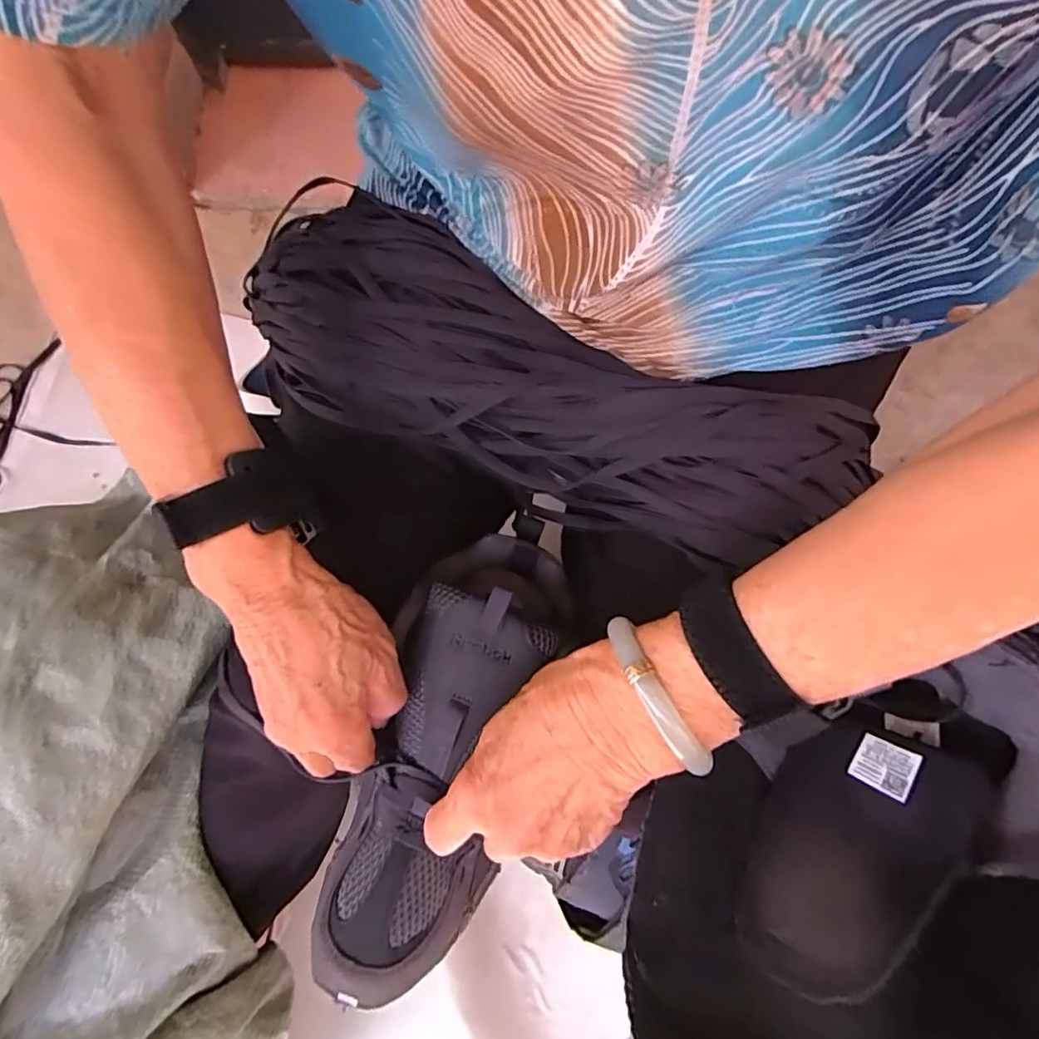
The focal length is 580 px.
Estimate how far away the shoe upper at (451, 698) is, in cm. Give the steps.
Edge pixels: (522, 518), (365, 1010)
True size ≈ 28.5 cm
Size in pixels = √((522 − 365)² + (1010 − 518)²) = 516 px
Distance = focal length × true size / size in pixels = 580 × 28.5 / 516 = 32.0 cm
